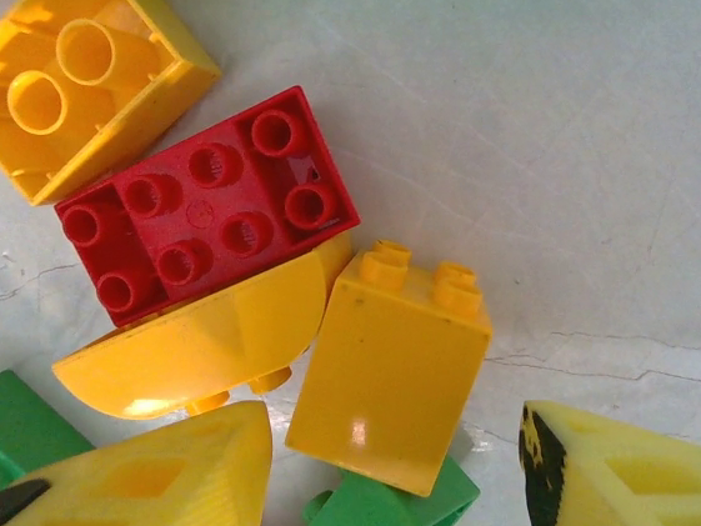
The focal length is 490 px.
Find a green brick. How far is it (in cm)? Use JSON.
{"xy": [365, 509], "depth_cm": 10.2}
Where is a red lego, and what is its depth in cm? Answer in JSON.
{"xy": [244, 196], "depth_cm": 10.5}
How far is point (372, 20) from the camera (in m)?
0.115
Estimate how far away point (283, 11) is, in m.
0.117
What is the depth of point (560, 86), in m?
0.113
